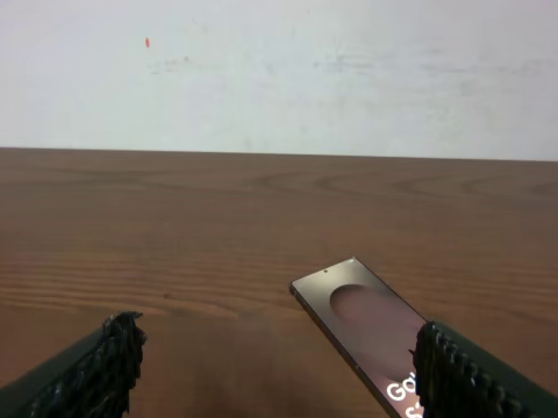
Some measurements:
1. Is the pale wall at column 276, row 70 or the spot at column 84, row 367 the nearer one?
spot at column 84, row 367
2. What's the depth to the spot at column 100, row 235, in millimeters? Digits only.
416
3. The spot at column 493, row 204 — depth, in millimeters? Digits only.
492
4. what is distance of the spot at column 124, row 224 to the camera
Answer in millimeters. Digits only.
435
5. Estimate depth: the spot at column 459, row 215. Answer in millimeters. Digits only.
467
6. Is the distance from the camera to the spot at column 64, row 238 smaller than the distance from the camera to the spot at column 148, row 35?
Yes
7. what is distance between the pale wall at column 276, row 70 and the spot at column 148, row 35
Answer in millimeters. Digits only.
189
8. Distance between the spot at column 64, row 238 and the spot at column 459, row 215 please
Answer in millimeters. Digits only.
463
